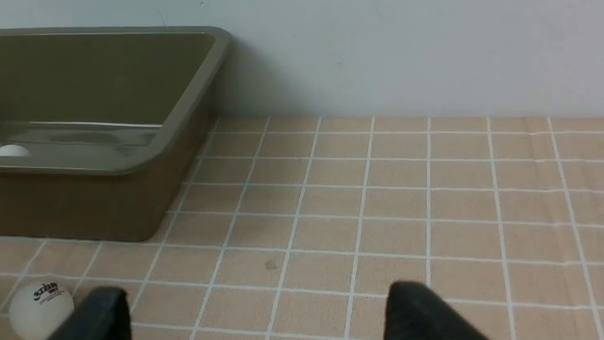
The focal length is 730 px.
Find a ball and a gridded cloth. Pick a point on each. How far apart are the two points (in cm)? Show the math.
Ball: at (40, 305), depth ≈ 46.3 cm
Gridded cloth: at (555, 217), depth ≈ 51.9 cm
Difference in the image plane ≈ 35.2 cm
Depth difference = 51.9 − 46.3 = 5.6 cm
Straight-line distance = √(difference in the image plane² + depth difference²) = √(35.2² + 5.6²) = 35.6 cm
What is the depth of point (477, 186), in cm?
56.3
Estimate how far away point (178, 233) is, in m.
0.56
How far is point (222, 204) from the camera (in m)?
0.59
